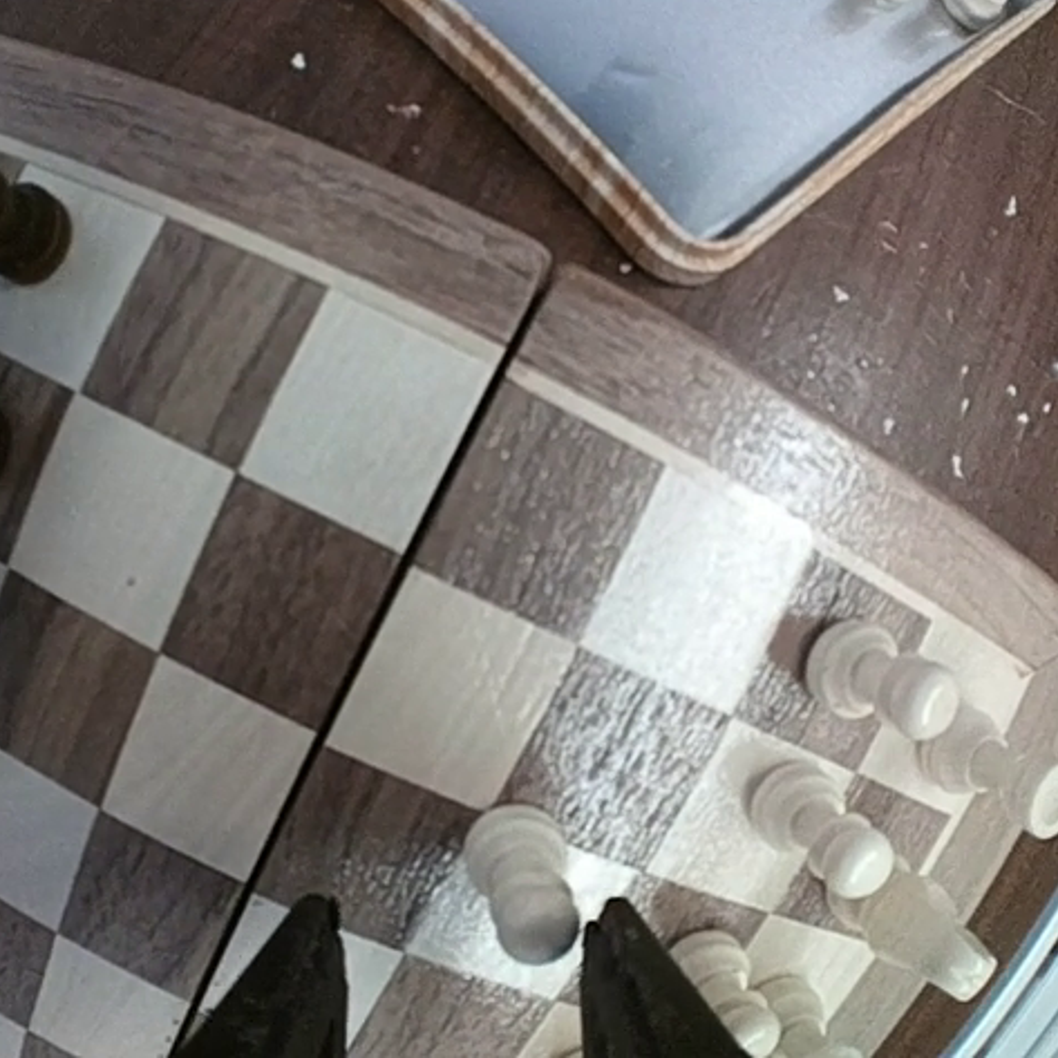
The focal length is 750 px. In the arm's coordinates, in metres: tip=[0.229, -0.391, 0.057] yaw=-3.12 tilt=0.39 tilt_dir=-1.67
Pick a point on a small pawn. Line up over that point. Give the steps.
Small pawn: at (513, 855)
Where the gripper would land: (458, 870)
Error right in the picture ≈ 0.008 m
Error up in the picture ≈ 0.006 m
Picture right, in the arm's axes = (cos(yaw), sin(yaw)) = (cos(-3.12), sin(-3.12)) = (-1.000, -0.022)
Picture up, in the arm's axes = (-sin(yaw), cos(yaw)) = (0.022, -1.000)
Move = error right × picture right + error up × picture up = 0.008 × (-1.000, -0.022) + 0.006 × (0.022, -1.000) = (-0.008, -0.006) m
New position = tip + move = (0.229, -0.391) + (-0.008, -0.006) = (0.221, -0.397) m
Distance to move = √((-0.008)² + (-0.006)²) = 0.010 m
Lined up before the move (within 0.02 m)? 0.010 < 0.02, so yes
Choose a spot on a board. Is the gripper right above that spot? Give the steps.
Board: at (334, 578)
Where the gripper would land: (458, 870)
Error right in the picture ≈ -0.019 m
Error up in the picture ≈ 0.047 m
Picture right, in the arm's axes = (cos(yaw), sin(yaw)) = (cos(-3.12), sin(-3.12)) = (-1.000, -0.022)
Picture up, in the arm's axes = (-sin(yaw), cos(yaw)) = (0.022, -1.000)
Move = error right × picture right + error up × picture up = -0.019 × (-1.000, -0.022) + 0.047 × (0.022, -1.000) = (0.020, -0.047) m
New position = tip + move = (0.229, -0.391) + (0.020, -0.047) = (0.249, -0.438) m
Distance to move = √(0.020² + (-0.047)²) = 0.051 m
Lined up (within 0.02 m)? 0.051 ≥ 0.02, so no
